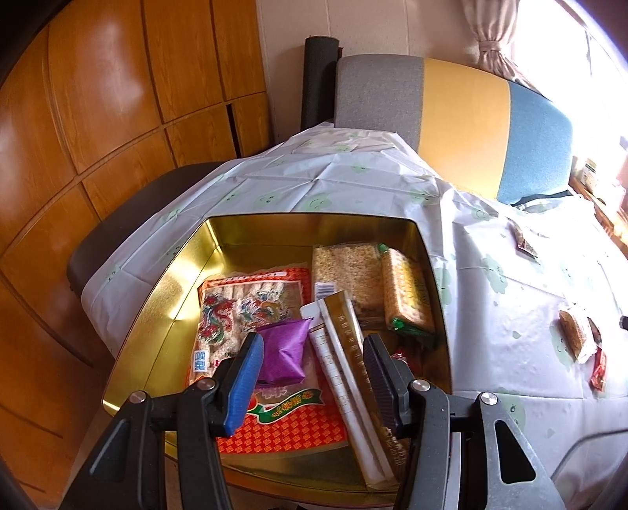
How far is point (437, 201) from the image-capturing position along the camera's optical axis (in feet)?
1.191

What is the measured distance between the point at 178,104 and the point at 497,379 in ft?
3.827

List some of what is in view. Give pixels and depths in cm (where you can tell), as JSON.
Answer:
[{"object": "dark chair seat", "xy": [129, 219], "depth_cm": 47.6}, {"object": "tied-back curtain", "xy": [491, 35]}]

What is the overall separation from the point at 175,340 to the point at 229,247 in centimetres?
15.5

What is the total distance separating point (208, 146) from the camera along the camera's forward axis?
905 mm

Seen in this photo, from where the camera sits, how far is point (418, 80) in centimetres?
65.4

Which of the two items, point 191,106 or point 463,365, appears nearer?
point 463,365

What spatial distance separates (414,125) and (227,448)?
3.526 ft

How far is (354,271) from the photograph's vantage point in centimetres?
24.7

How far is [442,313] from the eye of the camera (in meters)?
0.171

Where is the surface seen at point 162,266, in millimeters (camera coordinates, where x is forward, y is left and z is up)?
(329, 235, 12)

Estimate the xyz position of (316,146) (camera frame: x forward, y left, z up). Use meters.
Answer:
(0.651, -0.013, 0.383)

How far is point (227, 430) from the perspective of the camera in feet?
0.199

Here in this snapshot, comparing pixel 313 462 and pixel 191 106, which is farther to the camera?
pixel 191 106

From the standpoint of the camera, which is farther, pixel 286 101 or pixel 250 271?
pixel 286 101

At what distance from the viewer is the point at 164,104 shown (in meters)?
0.613

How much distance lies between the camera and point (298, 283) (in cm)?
26.9

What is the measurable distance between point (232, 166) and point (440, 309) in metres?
0.610
